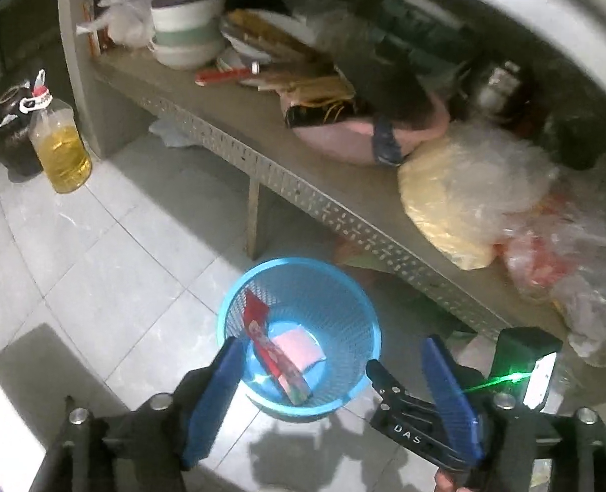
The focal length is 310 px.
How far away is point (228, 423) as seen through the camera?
0.543 m

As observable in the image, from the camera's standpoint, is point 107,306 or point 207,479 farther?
point 107,306

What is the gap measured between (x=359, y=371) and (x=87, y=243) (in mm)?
757

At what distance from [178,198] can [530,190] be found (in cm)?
82.0

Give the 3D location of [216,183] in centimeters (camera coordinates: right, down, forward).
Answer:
(-25.3, -18.2, 86.7)

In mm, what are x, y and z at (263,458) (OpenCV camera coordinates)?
(-90, 422, 512)

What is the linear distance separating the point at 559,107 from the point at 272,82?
51.9 centimetres

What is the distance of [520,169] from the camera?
1.053 feet

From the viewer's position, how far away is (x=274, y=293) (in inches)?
22.77

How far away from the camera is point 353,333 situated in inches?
20.91

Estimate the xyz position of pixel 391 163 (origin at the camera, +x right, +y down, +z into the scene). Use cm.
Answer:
(8.5, -8.2, 28.8)

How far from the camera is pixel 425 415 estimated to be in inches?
7.59

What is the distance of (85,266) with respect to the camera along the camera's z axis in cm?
66.5

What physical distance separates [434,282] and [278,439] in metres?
0.441

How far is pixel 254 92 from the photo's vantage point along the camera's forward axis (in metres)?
0.512

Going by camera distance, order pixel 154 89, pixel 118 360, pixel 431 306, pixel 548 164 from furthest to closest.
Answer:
1. pixel 431 306
2. pixel 118 360
3. pixel 154 89
4. pixel 548 164

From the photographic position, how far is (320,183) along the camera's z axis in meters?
0.415

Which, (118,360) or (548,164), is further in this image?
(118,360)

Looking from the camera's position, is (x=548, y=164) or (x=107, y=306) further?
(x=107, y=306)

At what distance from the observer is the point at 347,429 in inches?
22.27

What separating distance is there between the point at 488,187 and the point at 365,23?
0.400m

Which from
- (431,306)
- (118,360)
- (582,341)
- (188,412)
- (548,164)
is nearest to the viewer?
(188,412)

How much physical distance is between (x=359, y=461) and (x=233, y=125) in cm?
68.3
